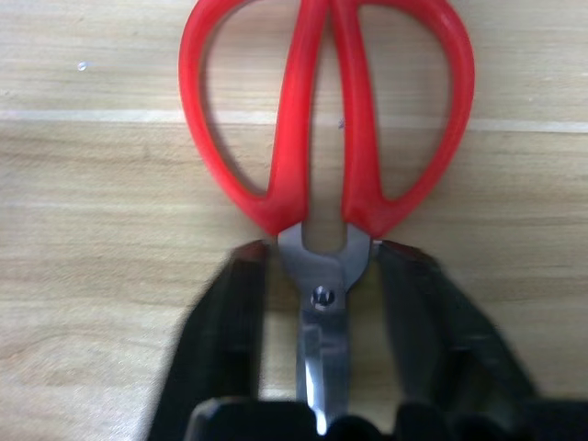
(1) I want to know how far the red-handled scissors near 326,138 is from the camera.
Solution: 0.118m.
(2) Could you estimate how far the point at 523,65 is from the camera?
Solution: 0.127m.
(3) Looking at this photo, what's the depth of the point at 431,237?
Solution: 0.114m.
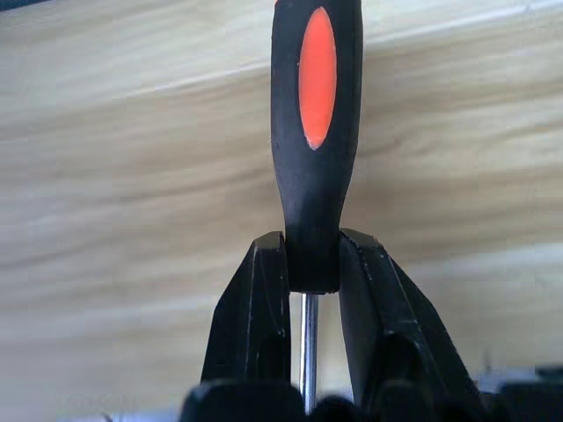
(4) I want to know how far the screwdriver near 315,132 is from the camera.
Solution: 0.089m.
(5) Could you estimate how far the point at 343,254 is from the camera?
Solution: 0.093m.
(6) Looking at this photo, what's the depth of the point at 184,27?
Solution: 0.248m.
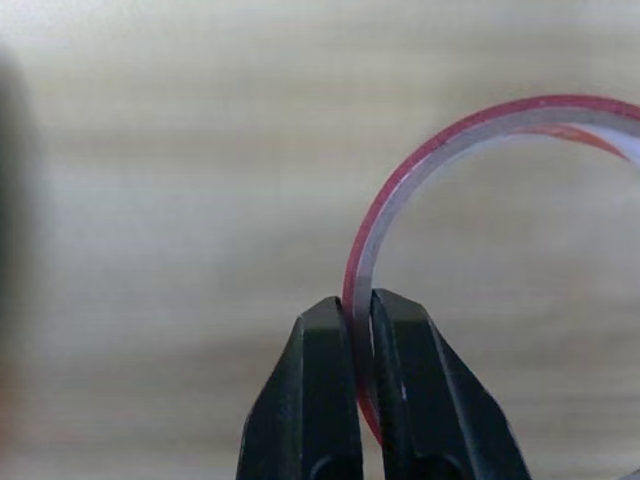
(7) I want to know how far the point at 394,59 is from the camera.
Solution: 0.135m.
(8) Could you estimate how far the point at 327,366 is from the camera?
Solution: 0.072m.
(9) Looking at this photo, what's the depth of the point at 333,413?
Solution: 0.065m.
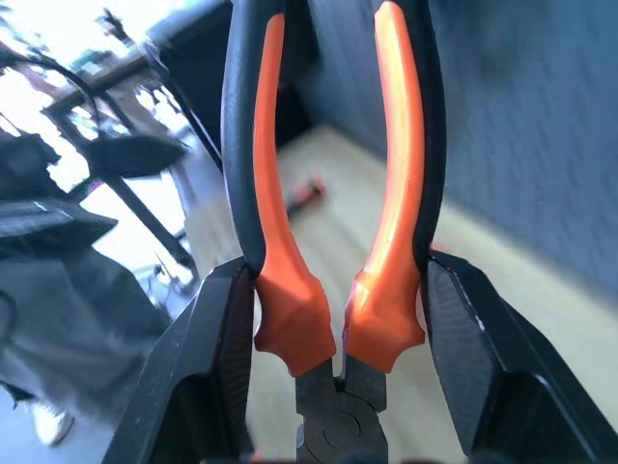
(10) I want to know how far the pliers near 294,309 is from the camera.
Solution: 0.089m.
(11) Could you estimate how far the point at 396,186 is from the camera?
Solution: 0.088m.
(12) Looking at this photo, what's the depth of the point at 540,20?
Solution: 0.209m.
